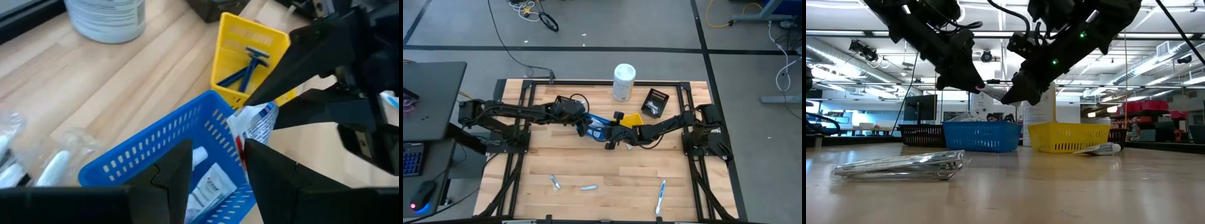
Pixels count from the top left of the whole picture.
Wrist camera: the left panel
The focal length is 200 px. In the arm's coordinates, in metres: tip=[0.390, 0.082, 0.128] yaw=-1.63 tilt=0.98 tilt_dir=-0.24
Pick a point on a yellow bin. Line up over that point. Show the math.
Yellow bin: pixel (249, 43)
Spot straight below the gripper: (178, 199)
Offset right in the image ≈ 0.096 m
Offset up in the image ≈ 0.242 m
Image right, in the arm's axes = (cos(yaw), sin(yaw)) = (cos(-1.63), sin(-1.63)) = (-0.059, -0.998)
Image up, in the arm's axes = (-sin(yaw), cos(yaw)) = (0.998, -0.059)
Move = offset right * image right + offset up * image up = 0.096 * (-0.059, -0.998) + 0.242 * (0.998, -0.059) = (0.236, -0.110) m
Target = tip + move = (0.390, 0.082) + (0.236, -0.110) = (0.626, -0.028) m
Length of the move = sqrt(0.236^2 + (-0.110)^2) = 0.260 m
Already lined up (within 0.02 m)? 0.260 >= 0.02, so no
